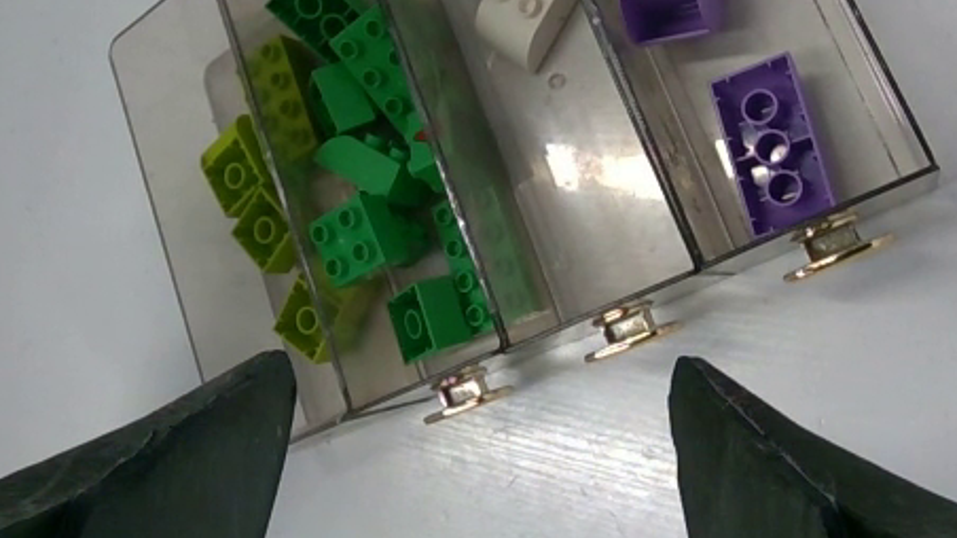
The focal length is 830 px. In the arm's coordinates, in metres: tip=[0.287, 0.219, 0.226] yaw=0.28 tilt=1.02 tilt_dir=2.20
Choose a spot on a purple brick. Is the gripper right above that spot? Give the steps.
Purple brick: at (761, 100)
Where the gripper would land: (755, 340)
Gap right in the image: about 0.009 m
Gap up in the image: about 0.091 m
Image right, in the arm's axes = (cos(yaw), sin(yaw)) = (cos(0.28), sin(0.28)) = (0.961, 0.276)
Image up, in the arm's axes = (-sin(yaw), cos(yaw)) = (-0.276, 0.961)
Move = gap right * image right + gap up * image up = 0.009 * (0.961, 0.276) + 0.091 * (-0.276, 0.961) = (-0.016, 0.090) m
Target = tip + move = (0.287, 0.219) + (-0.016, 0.090) = (0.271, 0.309) m
Distance to move = sqrt((-0.016)^2 + 0.090^2) = 0.091 m
Lined up (within 0.02 m)? 0.091 >= 0.02, so no
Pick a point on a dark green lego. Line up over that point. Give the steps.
Dark green lego: at (314, 1)
Where the gripper would land: (755, 340)
Gap right in the image: about -0.203 m
Gap up in the image: about 0.163 m
Image right, in the arm's axes = (cos(yaw), sin(yaw)) = (cos(0.28), sin(0.28)) = (0.961, 0.276)
Image up, in the arm's axes = (-sin(yaw), cos(yaw)) = (-0.276, 0.961)
Move = gap right * image right + gap up * image up = -0.203 * (0.961, 0.276) + 0.163 * (-0.276, 0.961) = (-0.240, 0.101) m
Target = tip + move = (0.287, 0.219) + (-0.240, 0.101) = (0.047, 0.320) m
Distance to move = sqrt((-0.240)^2 + 0.101^2) = 0.260 m
Lined up already (within 0.02 m)? 0.260 >= 0.02, so no
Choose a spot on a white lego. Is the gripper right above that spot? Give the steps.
White lego: at (526, 9)
Where the gripper would land: (755, 340)
Gap right in the image: about -0.088 m
Gap up in the image: about 0.141 m
Image right, in the arm's axes = (cos(yaw), sin(yaw)) = (cos(0.28), sin(0.28)) = (0.961, 0.276)
Image up, in the arm's axes = (-sin(yaw), cos(yaw)) = (-0.276, 0.961)
Move = gap right * image right + gap up * image up = -0.088 * (0.961, 0.276) + 0.141 * (-0.276, 0.961) = (-0.123, 0.111) m
Target = tip + move = (0.287, 0.219) + (-0.123, 0.111) = (0.164, 0.330) m
Distance to move = sqrt((-0.123)^2 + 0.111^2) = 0.166 m
Lined up (within 0.02 m)? 0.166 >= 0.02, so no
